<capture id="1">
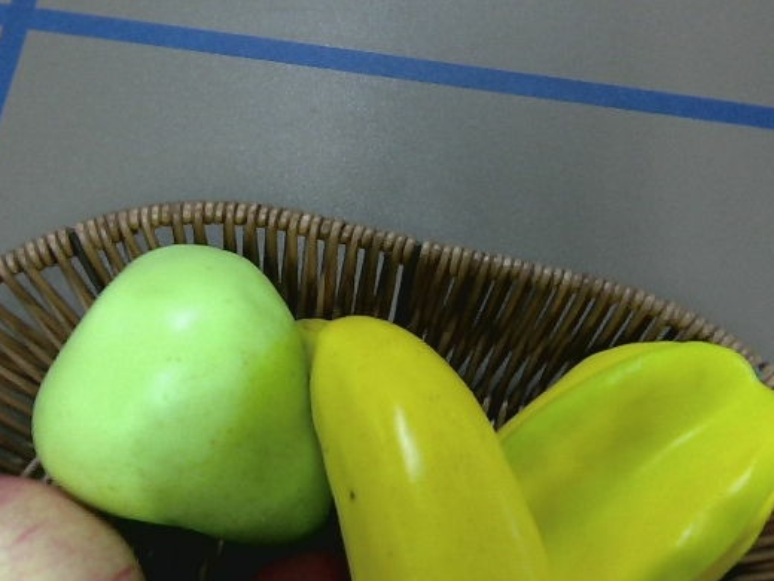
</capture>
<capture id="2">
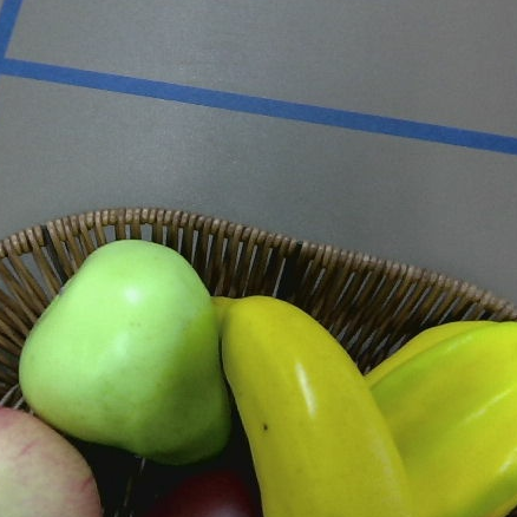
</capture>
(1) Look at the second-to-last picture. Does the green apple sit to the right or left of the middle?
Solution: left
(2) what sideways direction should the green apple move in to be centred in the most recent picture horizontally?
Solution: right
